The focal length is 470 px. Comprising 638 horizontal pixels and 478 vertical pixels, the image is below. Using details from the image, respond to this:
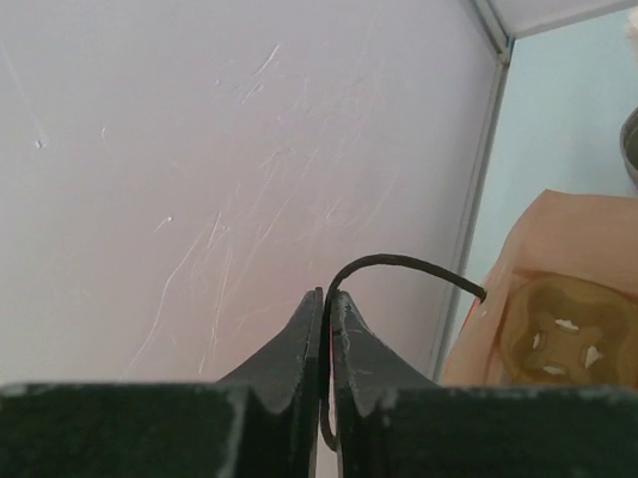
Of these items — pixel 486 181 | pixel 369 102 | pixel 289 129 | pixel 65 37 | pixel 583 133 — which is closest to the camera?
pixel 65 37

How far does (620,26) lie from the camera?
578 millimetres

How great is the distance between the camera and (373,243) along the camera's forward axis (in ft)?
1.682

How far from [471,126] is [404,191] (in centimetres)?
19.8

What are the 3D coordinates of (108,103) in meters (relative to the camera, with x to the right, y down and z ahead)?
(-0.142, -0.091, 0.316)

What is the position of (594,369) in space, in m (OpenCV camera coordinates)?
(0.223, 0.106, 0.369)

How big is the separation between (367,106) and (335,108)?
0.169 feet

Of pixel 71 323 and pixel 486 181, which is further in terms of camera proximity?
pixel 486 181

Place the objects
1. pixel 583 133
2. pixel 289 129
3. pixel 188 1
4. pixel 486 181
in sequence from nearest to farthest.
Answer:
pixel 188 1, pixel 289 129, pixel 583 133, pixel 486 181

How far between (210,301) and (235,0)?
9.83 inches

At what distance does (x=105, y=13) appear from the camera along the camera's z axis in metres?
0.315

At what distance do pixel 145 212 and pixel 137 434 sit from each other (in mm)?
323

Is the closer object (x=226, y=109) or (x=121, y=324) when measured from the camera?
(x=121, y=324)

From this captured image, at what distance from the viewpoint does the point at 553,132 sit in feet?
1.883

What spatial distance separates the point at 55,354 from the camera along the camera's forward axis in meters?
0.294

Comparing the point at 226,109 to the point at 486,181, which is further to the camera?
the point at 486,181

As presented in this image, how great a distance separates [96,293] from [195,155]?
0.406 ft

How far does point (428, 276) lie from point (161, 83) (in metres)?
0.378

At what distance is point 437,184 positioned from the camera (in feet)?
1.977

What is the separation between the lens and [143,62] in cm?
33.3

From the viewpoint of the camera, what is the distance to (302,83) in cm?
44.0

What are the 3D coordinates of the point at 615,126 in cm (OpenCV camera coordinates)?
(34.3, -13.0, 52.3)

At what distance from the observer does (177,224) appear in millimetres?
352
